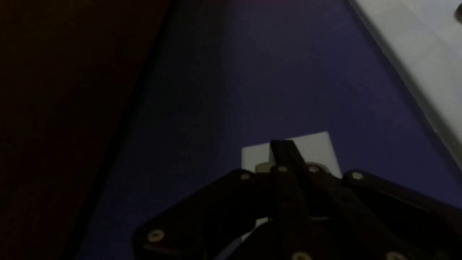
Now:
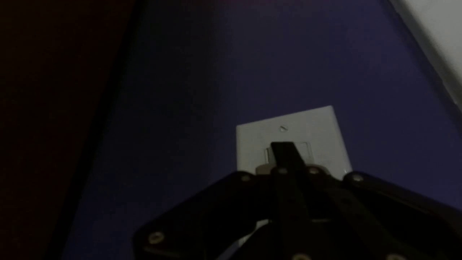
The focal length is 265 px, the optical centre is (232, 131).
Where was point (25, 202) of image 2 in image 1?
[48, 210]
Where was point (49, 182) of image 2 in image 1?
[70, 195]
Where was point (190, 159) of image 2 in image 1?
[200, 178]
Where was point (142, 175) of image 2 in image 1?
[154, 192]
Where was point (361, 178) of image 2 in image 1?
on the gripper
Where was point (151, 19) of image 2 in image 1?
[168, 58]
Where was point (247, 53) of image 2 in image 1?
[253, 88]
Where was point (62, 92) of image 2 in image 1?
[89, 115]
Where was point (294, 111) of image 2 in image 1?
[294, 137]
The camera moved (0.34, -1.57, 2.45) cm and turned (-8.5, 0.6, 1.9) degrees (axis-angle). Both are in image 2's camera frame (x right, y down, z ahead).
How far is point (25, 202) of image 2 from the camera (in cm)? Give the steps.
Same point in image 1: (48, 210)
Lens distortion: small
With the camera's turn undone = (48, 210) rotated by (8.5, -0.6, -1.9) degrees = (52, 175)
Parallax in x = 52 − 25 = 27 px
Pixels from centre = 52 − 232 = -180 px
Depth = (focal length × move right − pixels from centre × move ahead) / parallax = (265 × 0.34 − (-180) × 2.45) / 27 = (90.1 − (-441)) / 27 = 531.1 / 27 = 19.7 cm
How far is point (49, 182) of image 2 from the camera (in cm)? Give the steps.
Same point in image 1: (70, 195)
Lens distortion: small
With the camera's turn undone = (70, 195) rotated by (8.5, -0.6, -1.9) degrees = (72, 160)
Parallax in x = 72 − 49 = 23 px
Pixels from centre = 72 − 232 = -160 px
Depth = (focal length × move right − pixels from centre × move ahead) / parallax = (265 × 0.34 − (-160) × 2.45) / 23 = (90.1 − (-392)) / 23 = 482.1 / 23 = 21.0 cm
